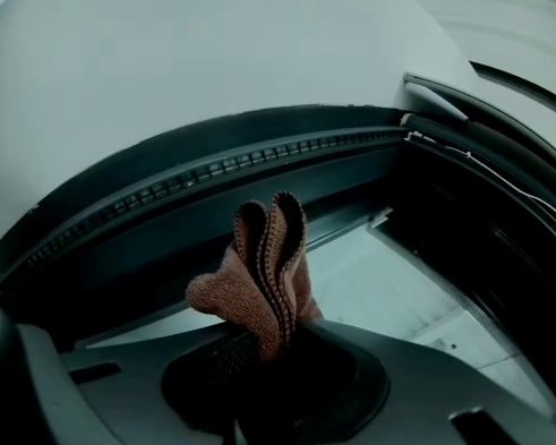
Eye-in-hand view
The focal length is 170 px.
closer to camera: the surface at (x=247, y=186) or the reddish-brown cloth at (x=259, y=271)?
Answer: Should be the reddish-brown cloth at (x=259, y=271).
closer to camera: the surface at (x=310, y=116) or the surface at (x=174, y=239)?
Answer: Should be the surface at (x=174, y=239).
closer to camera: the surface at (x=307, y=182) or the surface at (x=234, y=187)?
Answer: Should be the surface at (x=234, y=187).
